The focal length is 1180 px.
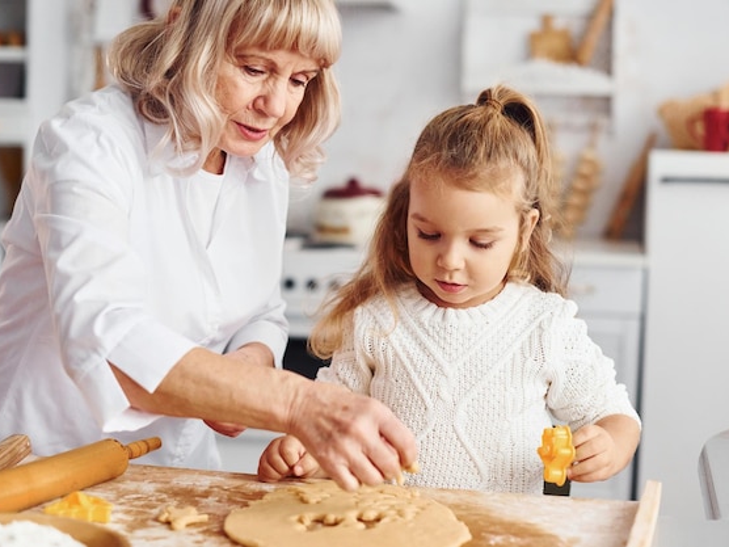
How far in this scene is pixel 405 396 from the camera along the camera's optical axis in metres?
1.59

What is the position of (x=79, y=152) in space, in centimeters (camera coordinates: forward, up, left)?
(144, 15, 35)

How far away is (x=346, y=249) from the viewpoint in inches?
136

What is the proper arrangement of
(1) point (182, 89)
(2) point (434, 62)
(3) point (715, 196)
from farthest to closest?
(2) point (434, 62), (3) point (715, 196), (1) point (182, 89)

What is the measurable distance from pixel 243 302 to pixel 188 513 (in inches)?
22.7

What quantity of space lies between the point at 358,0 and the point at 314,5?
2.20 metres

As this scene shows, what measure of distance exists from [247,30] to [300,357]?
2033 millimetres

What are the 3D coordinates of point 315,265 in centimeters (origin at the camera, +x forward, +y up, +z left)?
(340, 2, 14)

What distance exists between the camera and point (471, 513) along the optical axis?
4.22ft

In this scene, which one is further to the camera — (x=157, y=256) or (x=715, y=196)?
(x=715, y=196)

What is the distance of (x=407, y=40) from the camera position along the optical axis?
385 cm

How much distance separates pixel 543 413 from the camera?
1.59 meters

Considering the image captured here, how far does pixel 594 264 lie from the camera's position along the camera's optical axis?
3274 millimetres

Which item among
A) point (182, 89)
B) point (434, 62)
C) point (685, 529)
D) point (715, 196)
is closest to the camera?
point (685, 529)

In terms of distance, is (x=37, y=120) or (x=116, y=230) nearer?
(x=116, y=230)

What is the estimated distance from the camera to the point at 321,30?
153cm

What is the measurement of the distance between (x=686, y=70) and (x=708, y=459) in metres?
2.39

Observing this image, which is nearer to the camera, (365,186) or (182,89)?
(182,89)

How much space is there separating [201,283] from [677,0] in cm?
247

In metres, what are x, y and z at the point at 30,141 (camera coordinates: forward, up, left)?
(3.79, 0.42, 1.07)

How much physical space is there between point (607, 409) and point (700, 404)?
1849 mm

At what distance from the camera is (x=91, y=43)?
3.81 metres

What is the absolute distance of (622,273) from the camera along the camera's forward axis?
10.8ft
